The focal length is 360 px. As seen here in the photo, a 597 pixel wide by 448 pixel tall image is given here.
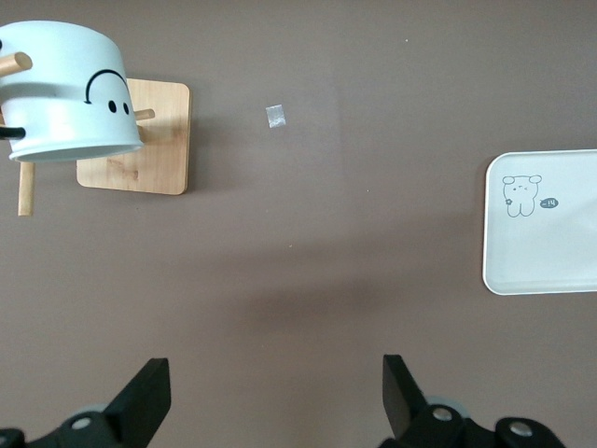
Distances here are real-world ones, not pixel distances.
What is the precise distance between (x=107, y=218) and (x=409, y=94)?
1.614 feet

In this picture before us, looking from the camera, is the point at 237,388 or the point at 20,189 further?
the point at 237,388

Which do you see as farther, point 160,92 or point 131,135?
point 160,92

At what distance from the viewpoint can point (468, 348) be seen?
0.58 meters

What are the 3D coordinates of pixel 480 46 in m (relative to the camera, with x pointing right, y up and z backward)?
(0.259, 0.263, -0.517)

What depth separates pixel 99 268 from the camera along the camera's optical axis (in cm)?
56.5

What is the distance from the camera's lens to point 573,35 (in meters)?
0.52

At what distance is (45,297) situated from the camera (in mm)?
571

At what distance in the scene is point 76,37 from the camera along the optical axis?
258mm

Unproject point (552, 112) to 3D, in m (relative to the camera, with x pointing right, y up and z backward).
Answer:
(0.372, 0.171, -0.530)

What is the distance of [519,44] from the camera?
0.52 m

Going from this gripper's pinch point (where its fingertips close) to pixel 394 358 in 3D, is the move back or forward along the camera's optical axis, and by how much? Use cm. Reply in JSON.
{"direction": "back", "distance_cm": 1.9}

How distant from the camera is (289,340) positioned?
1.903ft

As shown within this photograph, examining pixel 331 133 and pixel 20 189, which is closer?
pixel 20 189

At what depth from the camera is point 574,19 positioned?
0.51m

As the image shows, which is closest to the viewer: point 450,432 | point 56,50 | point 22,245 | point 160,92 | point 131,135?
point 450,432

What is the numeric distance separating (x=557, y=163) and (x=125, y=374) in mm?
756

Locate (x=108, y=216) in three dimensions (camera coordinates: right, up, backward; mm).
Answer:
(-297, 18, -553)

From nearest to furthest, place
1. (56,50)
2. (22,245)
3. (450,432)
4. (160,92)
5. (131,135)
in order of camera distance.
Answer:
(450,432) < (56,50) < (131,135) < (160,92) < (22,245)

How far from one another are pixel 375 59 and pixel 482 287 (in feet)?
1.26

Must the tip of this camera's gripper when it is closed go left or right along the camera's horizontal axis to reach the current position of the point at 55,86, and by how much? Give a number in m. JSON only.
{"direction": "left", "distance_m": 0.162}

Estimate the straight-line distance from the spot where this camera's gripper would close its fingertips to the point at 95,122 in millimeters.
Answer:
223

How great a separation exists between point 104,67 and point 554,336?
0.70 m

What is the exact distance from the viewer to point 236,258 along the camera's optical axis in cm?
56.2

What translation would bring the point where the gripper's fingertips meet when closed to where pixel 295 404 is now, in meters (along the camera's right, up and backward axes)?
(0.000, -0.230, -0.432)

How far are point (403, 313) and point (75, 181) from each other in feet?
1.80

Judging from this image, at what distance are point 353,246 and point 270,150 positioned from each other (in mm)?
193
